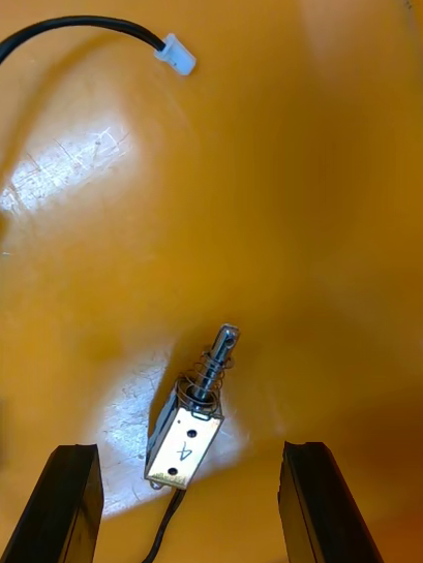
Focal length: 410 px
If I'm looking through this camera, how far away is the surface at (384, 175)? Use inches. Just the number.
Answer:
4.3
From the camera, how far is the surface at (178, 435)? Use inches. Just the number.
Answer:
4.5
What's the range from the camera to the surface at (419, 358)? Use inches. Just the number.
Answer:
5.1
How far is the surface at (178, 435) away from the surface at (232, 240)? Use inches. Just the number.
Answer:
2.2
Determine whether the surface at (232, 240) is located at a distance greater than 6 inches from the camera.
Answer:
No
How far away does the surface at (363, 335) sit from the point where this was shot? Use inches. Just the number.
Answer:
4.9
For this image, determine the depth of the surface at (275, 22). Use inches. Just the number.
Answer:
3.7
